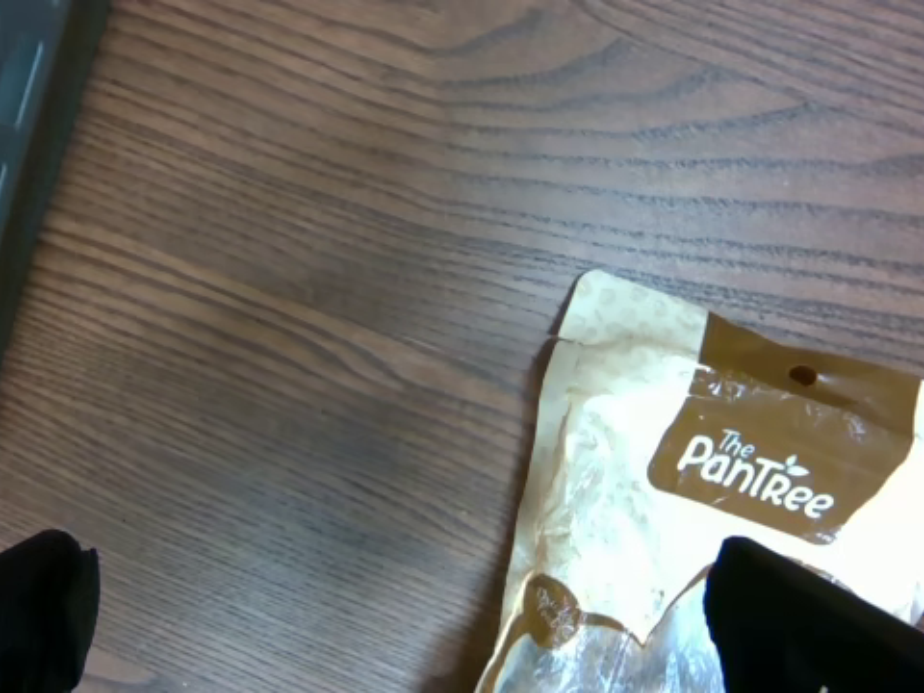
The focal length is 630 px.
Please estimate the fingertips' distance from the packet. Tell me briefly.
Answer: The gap is 0.151 metres.
